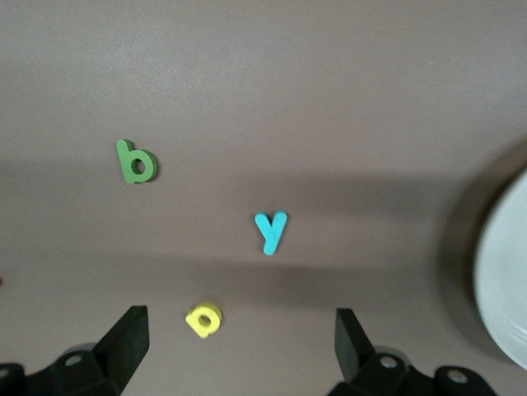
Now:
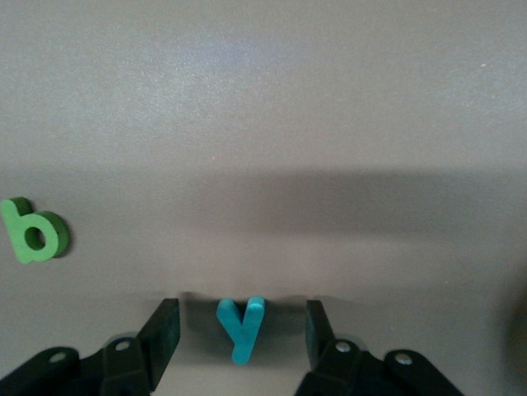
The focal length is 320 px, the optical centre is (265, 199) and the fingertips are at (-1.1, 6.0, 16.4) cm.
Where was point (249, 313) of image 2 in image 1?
[276, 219]
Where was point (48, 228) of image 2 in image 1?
[147, 160]
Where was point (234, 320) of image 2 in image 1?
[266, 224]
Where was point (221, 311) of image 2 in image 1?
[258, 217]
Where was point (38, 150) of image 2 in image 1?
[140, 108]
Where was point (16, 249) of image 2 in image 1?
[125, 173]
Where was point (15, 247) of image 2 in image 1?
[124, 172]
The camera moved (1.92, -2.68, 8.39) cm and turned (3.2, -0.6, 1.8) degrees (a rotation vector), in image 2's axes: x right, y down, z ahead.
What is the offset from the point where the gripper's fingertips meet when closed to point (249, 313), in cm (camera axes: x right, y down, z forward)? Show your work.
Match in image 1: (276, 219)
Lens distortion: small
Corrected for the turn = (276, 219) rotated by (-3.2, 0.6, -1.8) degrees = (280, 237)
Parallax in y = 237 − 313 = -76 px
Pixels from centre = 237 − 199 = 38 px
Depth = (focal length × move down − pixels from centre × move ahead) ÷ parallax = (320 × (-2.68) − 38 × 8.39) ÷ (-76) = (-857.6 − 318.82) ÷ (-76) = -1176.42 ÷ (-76) = 15.5 cm
Right of the camera = (x − centre x) × depth ÷ focal length = (249 − 265) × 15.5 ÷ 320 = -0.8 cm
Down from the camera = (y − centre y) × depth ÷ focal length = (313 − 199) × 15.5 ÷ 320 = 5.5 cm
Offset = (right, down, depth) − fingertips = (-0.8, 5.5, 15.5) − (-1.1, 6.0, 16.4) = (0.3, -0.5, -0.9) cm
Would the fingertips close on that exact spot? yes
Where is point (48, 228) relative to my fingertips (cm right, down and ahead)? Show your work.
Match in image 1: (147, 160)
Lens distortion: small
Corrected for the turn = (147, 160) rotated by (-3.2, 0.6, -1.8) degrees = (150, 182)
Parallax in x = 150 − 48 = 102 px
Pixels from centre = 150 − 265 = -115 px
Depth = (focal length × move right − pixels from centre × move ahead) ÷ parallax = (320 × 1.92 − (-115) × 8.39) ÷ 102 = (614.4 − (-964.85)) ÷ 102 = 1579.25 ÷ 102 = 15.5 cm
Right of the camera ≈ -10.7 cm
Down from the camera ≈ 1.5 cm
Offset = (right, down, depth) − fingertips = (-10.7, 1.5, 15.5) − (-1.1, 6.0, 16.4) = (-9.6, -4.5, -0.9) cm
Would the fingertips close on that exact spot? no
